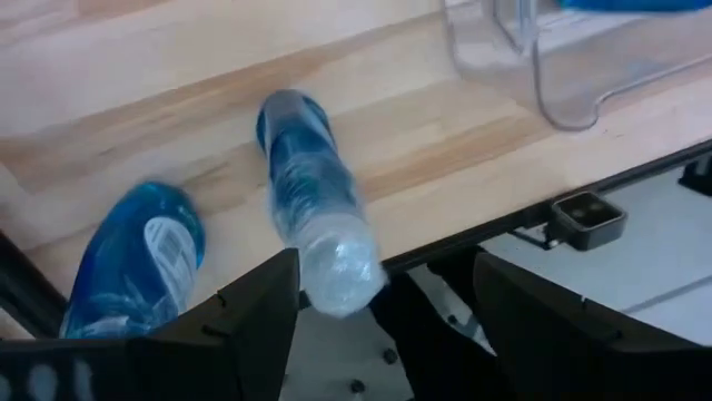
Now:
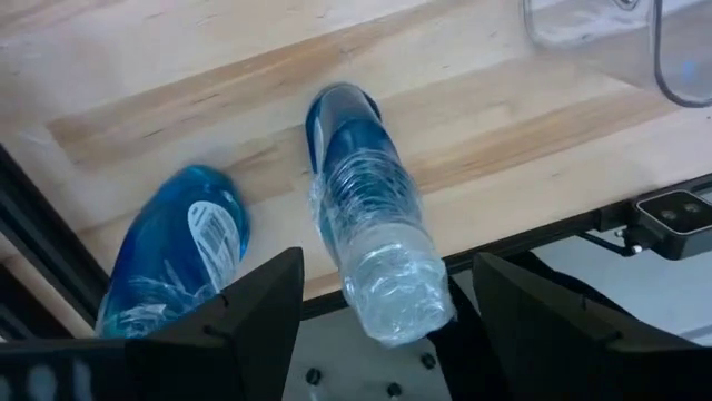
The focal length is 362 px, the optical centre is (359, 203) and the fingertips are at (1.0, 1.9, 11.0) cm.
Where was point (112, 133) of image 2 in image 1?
[65, 152]
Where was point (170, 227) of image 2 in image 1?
[128, 243]
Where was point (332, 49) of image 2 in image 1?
[279, 73]
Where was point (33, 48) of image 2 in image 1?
out of view
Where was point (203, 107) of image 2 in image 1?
[156, 127]
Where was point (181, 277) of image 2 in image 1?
[141, 290]
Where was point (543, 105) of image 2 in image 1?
[469, 122]
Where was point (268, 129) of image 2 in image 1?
[221, 147]
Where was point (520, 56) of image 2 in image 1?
[449, 79]
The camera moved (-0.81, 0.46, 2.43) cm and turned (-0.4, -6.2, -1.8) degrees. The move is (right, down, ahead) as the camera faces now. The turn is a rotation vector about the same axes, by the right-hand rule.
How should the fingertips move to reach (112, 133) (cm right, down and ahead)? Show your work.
Match in image 1: (65, 152)
Lens distortion: small, but the point shifts too little to triangulate reliably
Estimated depth ≈ 23.2 cm
Right of the camera ≈ -16.0 cm
Down from the camera ≈ -4.6 cm
Offset = (right, down, depth) - fingertips = (-16.0, -4.6, 23.2) - (1.0, 1.9, 11.0) = (-17.0, -6.5, 12.2) cm
Between the fingers? no
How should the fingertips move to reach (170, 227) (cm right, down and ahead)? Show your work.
Match in image 1: (128, 243)
Lens distortion: small, but the point shifts too little to triangulate reliably
Estimated depth ≈ 17.1 cm
Right of the camera = (x - centre x) · depth / focal length = (170 - 359) · 17.1 / 362 = -8.9 cm
Down from the camera = (y - centre y) · depth / focal length = (227 - 203) · 17.1 / 362 = 1.1 cm
Offset = (right, down, depth) - fingertips = (-8.9, 1.1, 17.1) - (1.0, 1.9, 11.0) = (-9.9, -0.8, 6.1) cm
Between the fingers? no
